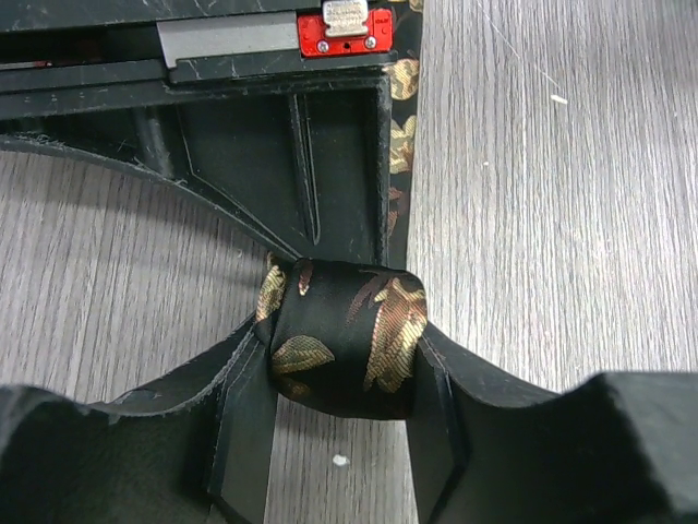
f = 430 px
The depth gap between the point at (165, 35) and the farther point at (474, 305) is 83 millimeters.
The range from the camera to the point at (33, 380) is 137 millimeters.
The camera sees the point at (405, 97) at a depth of 177 millimeters.
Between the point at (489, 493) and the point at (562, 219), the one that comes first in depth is the point at (489, 493).
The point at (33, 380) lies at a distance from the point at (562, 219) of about 212 millimeters.
